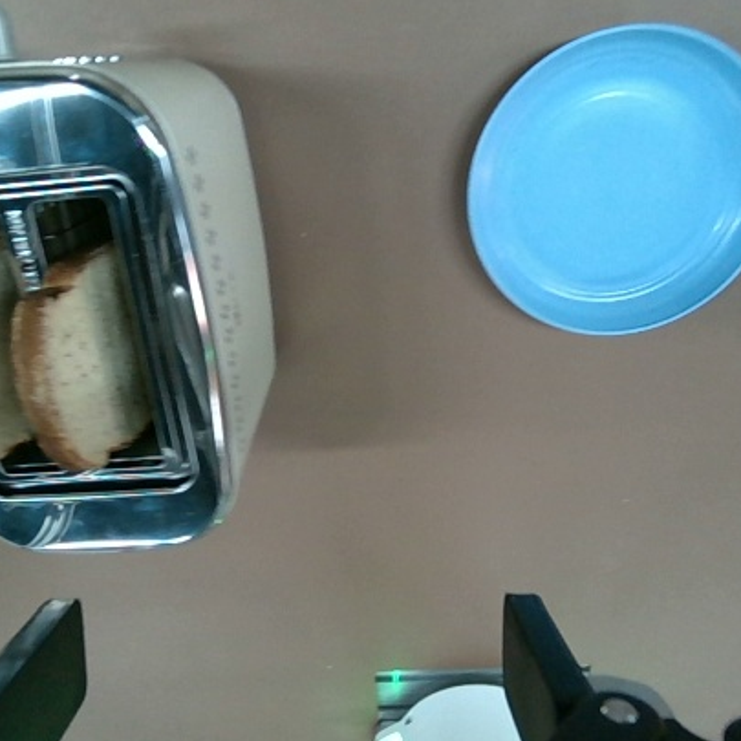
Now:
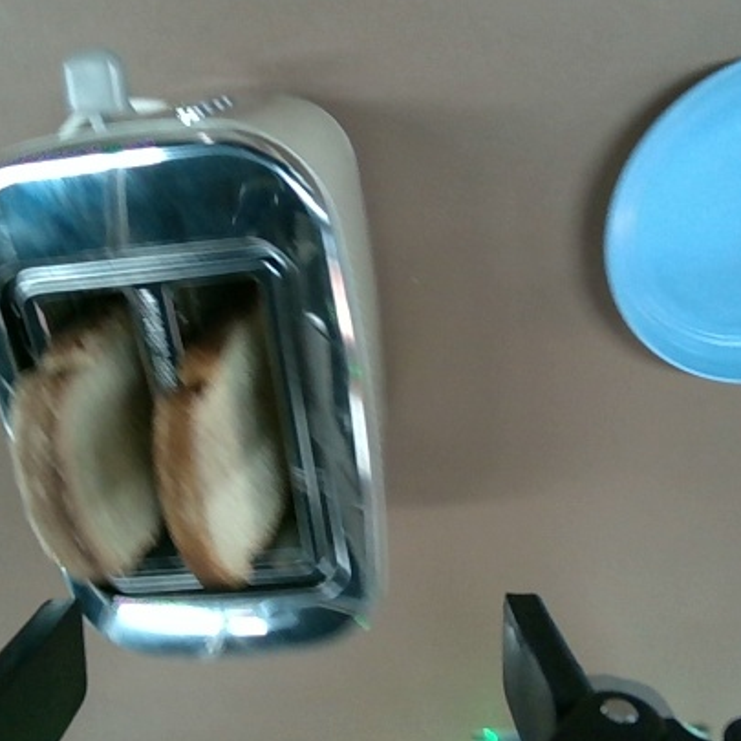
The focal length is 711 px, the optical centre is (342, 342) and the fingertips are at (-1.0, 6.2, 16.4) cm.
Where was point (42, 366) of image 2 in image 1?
out of view
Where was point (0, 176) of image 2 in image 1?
out of view
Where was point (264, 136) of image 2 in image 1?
[109, 75]
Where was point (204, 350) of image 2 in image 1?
[66, 265]
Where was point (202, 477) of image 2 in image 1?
[53, 367]
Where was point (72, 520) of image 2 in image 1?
out of view
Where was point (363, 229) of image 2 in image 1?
[248, 183]
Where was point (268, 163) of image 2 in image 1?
[111, 99]
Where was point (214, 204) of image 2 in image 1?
[68, 134]
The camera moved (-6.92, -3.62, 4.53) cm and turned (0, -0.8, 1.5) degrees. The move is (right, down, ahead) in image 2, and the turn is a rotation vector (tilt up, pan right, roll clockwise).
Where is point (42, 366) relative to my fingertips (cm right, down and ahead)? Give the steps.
Same point in image 1: out of view, so can't triangulate
Estimated depth: about 27.0 cm
Right of the camera = (x - centre x) * depth / focal length = (42 - 342) * 27.0 / 711 = -11.4 cm
Down from the camera = (y - centre y) * depth / focal length = (366 - 342) * 27.0 / 711 = 0.9 cm
Offset = (right, down, depth) - fingertips = (-11.4, 0.9, 27.0) - (-1.0, 6.2, 16.4) = (-10.4, -5.3, 10.6) cm
Between the fingers? no
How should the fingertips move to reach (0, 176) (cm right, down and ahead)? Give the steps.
Same point in image 1: out of view, so can't triangulate
Estimated depth: about 25.6 cm
Right of the camera = (x - centre x) * depth / focal length = (0 - 342) * 25.6 / 711 = -12.3 cm
Down from the camera = (y - centre y) * depth / focal length = (176 - 342) * 25.6 / 711 = -6.0 cm
Offset = (right, down, depth) - fingertips = (-12.3, -6.0, 25.6) - (-1.0, 6.2, 16.4) = (-11.3, -12.2, 9.2) cm
Between the fingers? no
